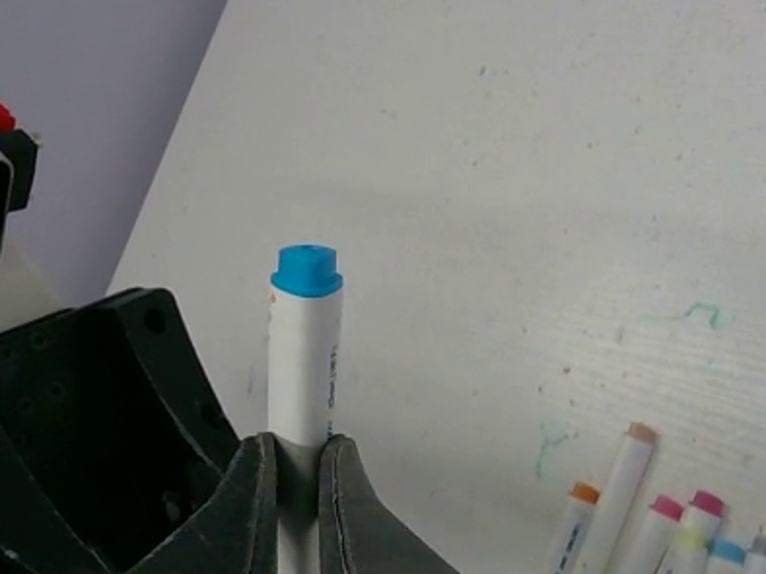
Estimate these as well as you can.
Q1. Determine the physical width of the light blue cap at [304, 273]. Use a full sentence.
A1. The width across the light blue cap at [304, 273] works out to 10 mm.

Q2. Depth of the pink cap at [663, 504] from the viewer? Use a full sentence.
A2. The estimated depth of the pink cap at [663, 504] from the camera is 302 mm.

